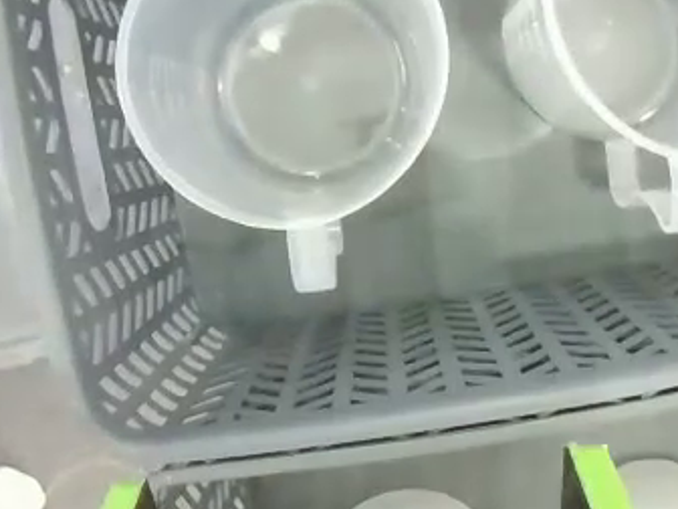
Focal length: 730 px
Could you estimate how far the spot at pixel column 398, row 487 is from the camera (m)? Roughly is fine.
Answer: Roughly 0.34 m.
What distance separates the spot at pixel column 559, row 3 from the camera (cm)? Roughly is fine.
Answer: Roughly 30 cm.
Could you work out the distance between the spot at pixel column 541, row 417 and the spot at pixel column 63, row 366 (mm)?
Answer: Roughly 143 mm.
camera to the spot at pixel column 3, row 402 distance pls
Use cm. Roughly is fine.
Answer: Roughly 130 cm.
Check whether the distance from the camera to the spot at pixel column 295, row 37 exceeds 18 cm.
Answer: Yes.
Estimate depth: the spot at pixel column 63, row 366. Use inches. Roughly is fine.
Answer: Roughly 8 in.
